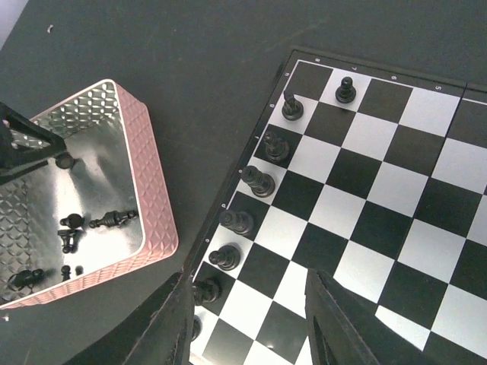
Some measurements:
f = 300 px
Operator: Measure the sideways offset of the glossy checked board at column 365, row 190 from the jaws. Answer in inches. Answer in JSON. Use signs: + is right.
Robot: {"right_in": 3.4}
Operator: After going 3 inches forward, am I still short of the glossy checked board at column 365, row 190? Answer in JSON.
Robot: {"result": true}
